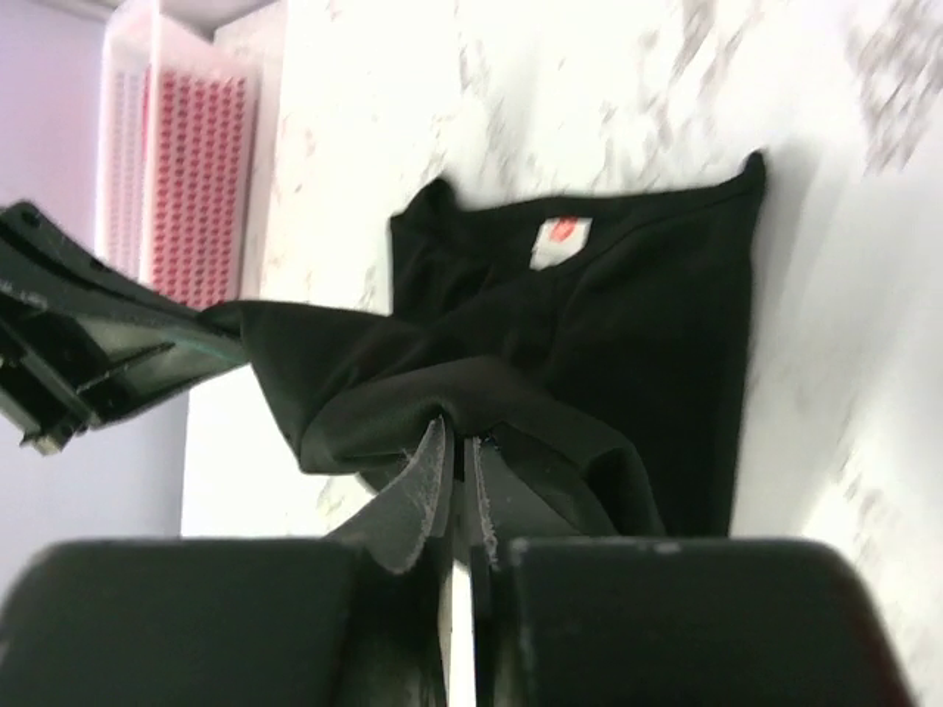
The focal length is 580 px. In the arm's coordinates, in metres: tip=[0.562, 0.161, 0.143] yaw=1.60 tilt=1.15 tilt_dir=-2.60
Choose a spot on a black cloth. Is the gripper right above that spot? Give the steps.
Black cloth: pixel (607, 354)
Going straight down, the gripper lands at: (685, 416)
Offset right in the image: about -0.031 m
Offset up in the image: about 0.026 m
Image right, in the arm's axes = (cos(yaw), sin(yaw)) = (cos(1.60), sin(1.60)) = (-0.029, 1.000)
Image up, in the arm's axes = (-sin(yaw), cos(yaw)) = (-1.000, -0.029)
Move = offset right * image right + offset up * image up = -0.031 * (-0.029, 1.000) + 0.026 * (-1.000, -0.029) = (-0.025, -0.032) m
Target = tip + move = (0.562, 0.161) + (-0.025, -0.032) = (0.537, 0.129) m
Length of the move = sqrt((-0.025)^2 + (-0.032)^2) = 0.041 m
Lined up (within 0.02 m)? 0.041 >= 0.02, so no
